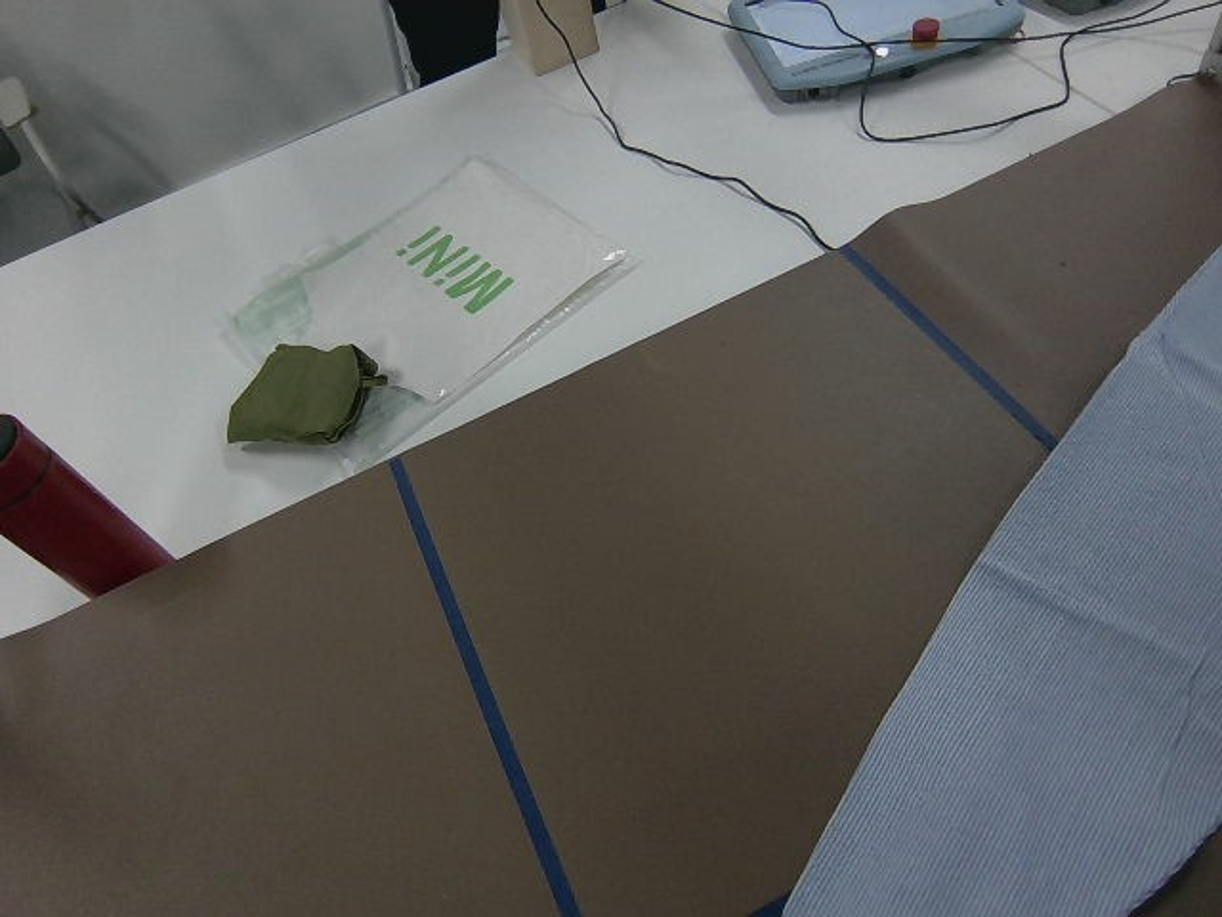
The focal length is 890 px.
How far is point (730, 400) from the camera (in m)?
0.654
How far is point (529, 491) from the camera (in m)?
0.638
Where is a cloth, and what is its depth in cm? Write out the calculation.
Pixel: (308, 392)
Edge pixels: (241, 393), (365, 393)
Size in the image = 365 − 241 = 124 px
True size ≈ 12.3 cm
Distance from the camera = focal length × true size ÷ size in the image = 890 × 12.3 ÷ 124 = 88.3 cm
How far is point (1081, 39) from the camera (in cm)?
100.7
